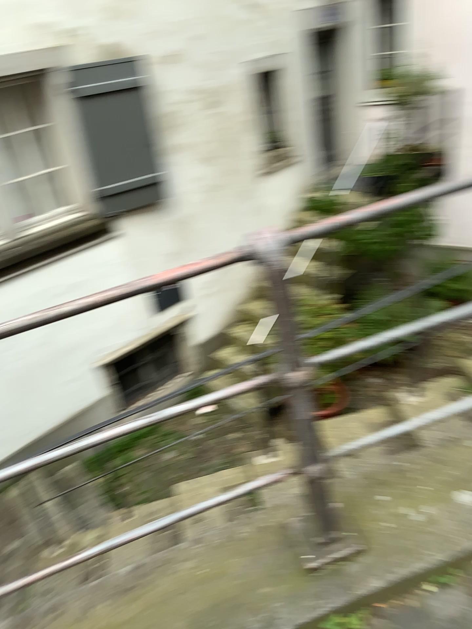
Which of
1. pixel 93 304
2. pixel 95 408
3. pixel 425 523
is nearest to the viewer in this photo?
pixel 93 304

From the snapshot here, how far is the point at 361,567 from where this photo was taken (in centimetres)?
143

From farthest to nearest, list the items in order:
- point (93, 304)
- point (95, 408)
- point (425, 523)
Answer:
point (95, 408) → point (425, 523) → point (93, 304)

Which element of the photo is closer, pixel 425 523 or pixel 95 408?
pixel 425 523

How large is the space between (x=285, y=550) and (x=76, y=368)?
3646 mm

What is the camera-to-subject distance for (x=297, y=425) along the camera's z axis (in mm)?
1267

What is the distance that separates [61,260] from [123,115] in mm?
1314

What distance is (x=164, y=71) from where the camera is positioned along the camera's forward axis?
15.1 feet

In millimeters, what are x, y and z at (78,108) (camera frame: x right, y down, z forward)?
(-1254, -1622, 4129)

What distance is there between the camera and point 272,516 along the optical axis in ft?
5.34

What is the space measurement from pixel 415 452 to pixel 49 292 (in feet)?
10.9

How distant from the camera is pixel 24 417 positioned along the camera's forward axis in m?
4.46

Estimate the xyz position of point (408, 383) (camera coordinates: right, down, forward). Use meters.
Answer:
(1.24, 0.51, 3.77)

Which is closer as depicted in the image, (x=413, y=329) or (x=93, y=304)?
(x=93, y=304)

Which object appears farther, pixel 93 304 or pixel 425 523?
pixel 425 523

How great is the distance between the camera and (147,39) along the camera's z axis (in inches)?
174

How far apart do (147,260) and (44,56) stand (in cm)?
185

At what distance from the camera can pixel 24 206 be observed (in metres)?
4.36

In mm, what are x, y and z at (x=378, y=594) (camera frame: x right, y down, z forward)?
(377, 750, 1386)

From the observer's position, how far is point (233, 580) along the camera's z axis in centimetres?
147

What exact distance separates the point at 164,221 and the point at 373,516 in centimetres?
385

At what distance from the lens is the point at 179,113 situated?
15.8ft

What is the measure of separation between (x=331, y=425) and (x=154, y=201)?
8.40 ft
